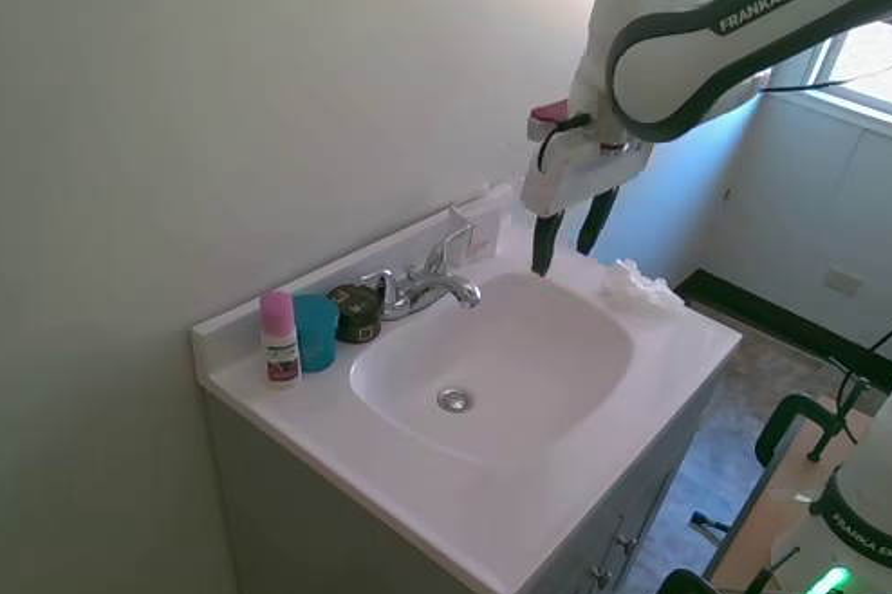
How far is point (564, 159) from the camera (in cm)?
70.3
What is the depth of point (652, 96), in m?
0.577
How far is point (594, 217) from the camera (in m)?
0.858
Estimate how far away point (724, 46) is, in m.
0.541
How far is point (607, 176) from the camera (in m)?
0.790
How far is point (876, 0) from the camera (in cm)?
48.6
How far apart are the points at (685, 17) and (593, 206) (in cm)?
31.0
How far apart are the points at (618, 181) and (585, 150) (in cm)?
10.8
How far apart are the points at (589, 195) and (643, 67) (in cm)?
21.8
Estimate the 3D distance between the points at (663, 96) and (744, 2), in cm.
8.4
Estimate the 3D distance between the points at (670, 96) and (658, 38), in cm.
4.5
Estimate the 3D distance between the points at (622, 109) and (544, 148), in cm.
10.7
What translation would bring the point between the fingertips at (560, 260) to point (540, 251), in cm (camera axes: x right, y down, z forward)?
-2.9, 0.0, -5.4
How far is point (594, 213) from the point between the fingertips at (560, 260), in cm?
6.9
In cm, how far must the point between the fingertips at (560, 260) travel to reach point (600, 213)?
7.2
